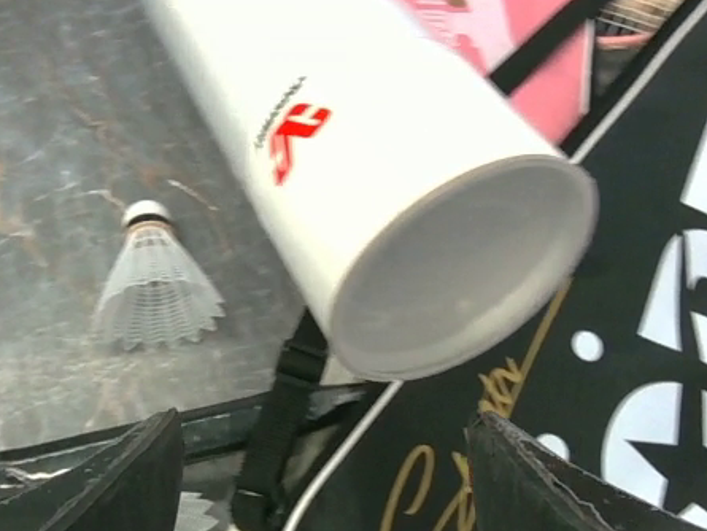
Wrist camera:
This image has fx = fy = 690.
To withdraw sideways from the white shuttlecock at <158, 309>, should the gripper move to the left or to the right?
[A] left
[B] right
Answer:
B
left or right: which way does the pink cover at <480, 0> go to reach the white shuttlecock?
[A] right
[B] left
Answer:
B
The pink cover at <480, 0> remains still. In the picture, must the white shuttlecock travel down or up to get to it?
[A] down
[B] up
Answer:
B
